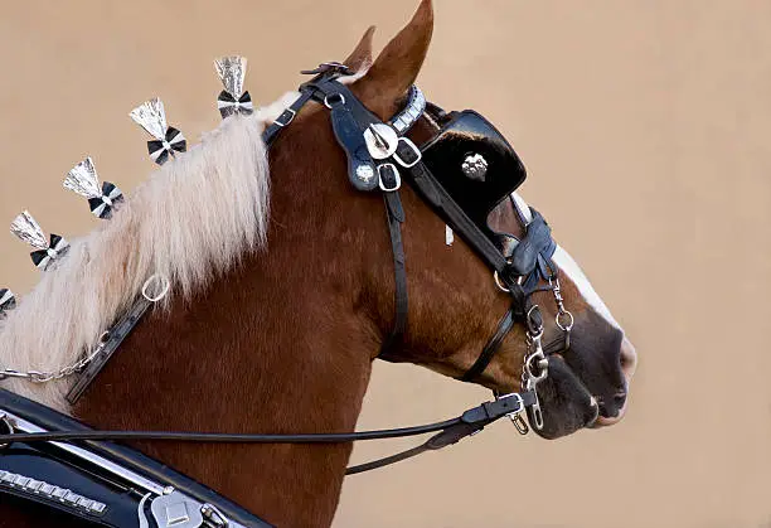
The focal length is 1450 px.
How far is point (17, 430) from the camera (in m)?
2.17
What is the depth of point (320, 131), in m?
2.39
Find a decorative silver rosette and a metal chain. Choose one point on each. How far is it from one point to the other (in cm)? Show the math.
Decorative silver rosette: pixel (159, 131), depth ≈ 242.0 cm
Metal chain: pixel (561, 310), depth ≈ 253.0 cm
Offset in the image plane ≈ 75.0 cm
Depth offset = 253.0 - 242.0 = 11.0 cm
Total distance = √(offset in the image plane² + depth offset²) = √(75.0² + 11.0²) = 75.8 cm
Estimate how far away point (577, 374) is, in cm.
256.8
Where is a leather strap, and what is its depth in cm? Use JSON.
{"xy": [397, 271], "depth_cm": 235.5}
